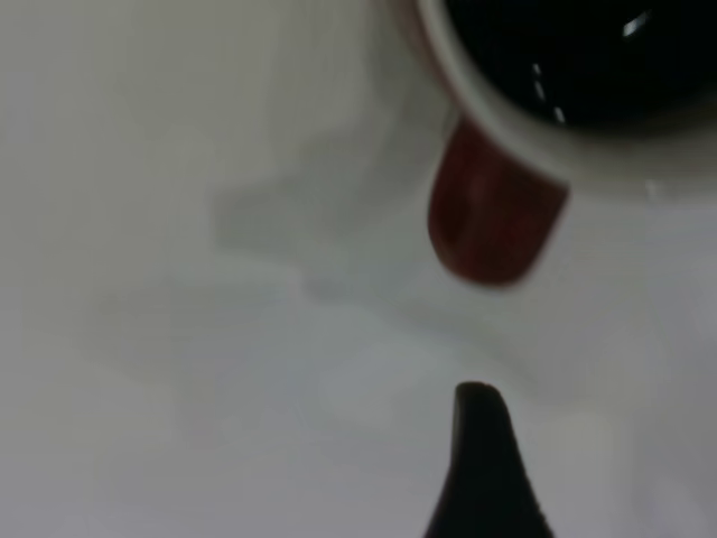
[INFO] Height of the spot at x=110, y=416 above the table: 0.0 cm
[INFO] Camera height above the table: 21.6 cm
